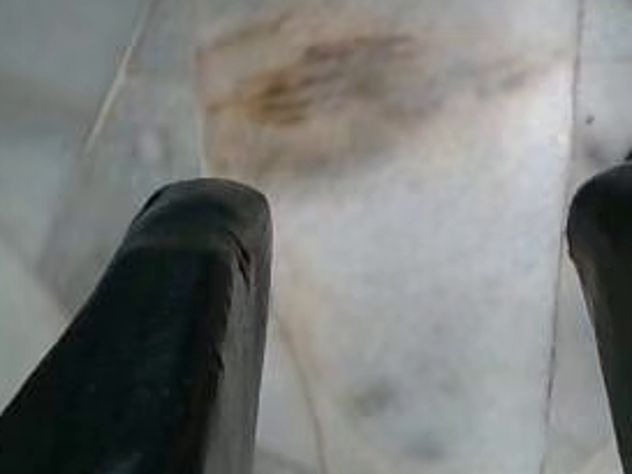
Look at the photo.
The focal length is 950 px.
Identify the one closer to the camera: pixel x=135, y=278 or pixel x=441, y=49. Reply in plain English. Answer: Pixel x=135, y=278, it seems.
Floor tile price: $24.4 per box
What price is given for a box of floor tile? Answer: The price given is $24.4 per box.
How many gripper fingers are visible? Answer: Two
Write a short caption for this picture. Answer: A gripper's open fingers hover above a pale, marble-like surface with a brown patch.
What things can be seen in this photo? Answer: Two dark gripper fingers and a pale stone-like floor with brownish marks are in view.
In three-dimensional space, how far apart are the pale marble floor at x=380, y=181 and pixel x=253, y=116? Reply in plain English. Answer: Looks like 9.9 centimetres.
